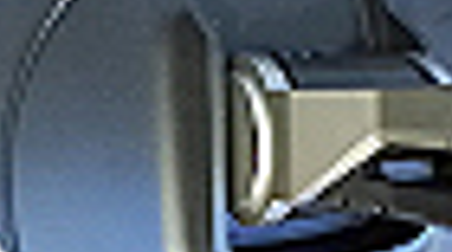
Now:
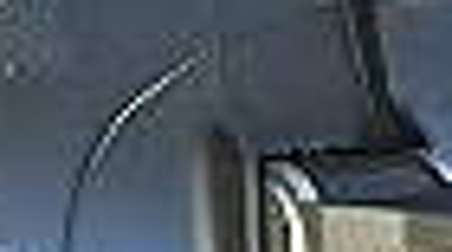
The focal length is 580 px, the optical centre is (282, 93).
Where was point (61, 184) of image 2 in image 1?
[2, 66]
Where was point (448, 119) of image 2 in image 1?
[449, 31]
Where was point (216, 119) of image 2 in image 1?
[183, 8]
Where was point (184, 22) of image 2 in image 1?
out of view
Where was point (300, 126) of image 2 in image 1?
[281, 27]
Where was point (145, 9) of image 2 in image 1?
out of view
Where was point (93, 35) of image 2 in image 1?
out of view
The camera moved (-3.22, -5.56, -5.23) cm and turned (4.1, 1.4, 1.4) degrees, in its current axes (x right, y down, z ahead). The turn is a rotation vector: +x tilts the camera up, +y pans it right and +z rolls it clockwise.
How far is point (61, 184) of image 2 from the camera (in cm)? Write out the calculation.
In image 1: (2, 66)
Lens distortion: small
With the camera's turn undone = (2, 66) rotated by (-4.1, -1.4, -1.4) degrees = (-16, 115)
Parallax in x = -16 - 61 = -77 px
Pixels from centre = -16 - 282 = -298 px
Depth = (focal length * move right - pixels from centre * move ahead) / parallax = (580 * (-3.22) - (-298) * (-5.23)) / (-77) = (-1867.6 - 1558.54) / (-77) = -3426.14 / (-77) = 44.5 cm
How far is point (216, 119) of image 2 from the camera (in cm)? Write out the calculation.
In image 1: (183, 8)
Lens distortion: small
With the camera's turn undone = (183, 8) rotated by (-4.1, -1.4, -1.4) degrees = (168, 52)
Parallax in y = 52 - 119 = -67 px
Pixels from centre = 52 - 93 = -41 px
Depth = (focal length * move down - pixels from centre * move ahead) / parallax = (580 * (-5.56) - (-41) * (-5.23)) / (-67) = (-3224.8 - 214.43) / (-67) = -3439.23 / (-67) = 51.3 cm
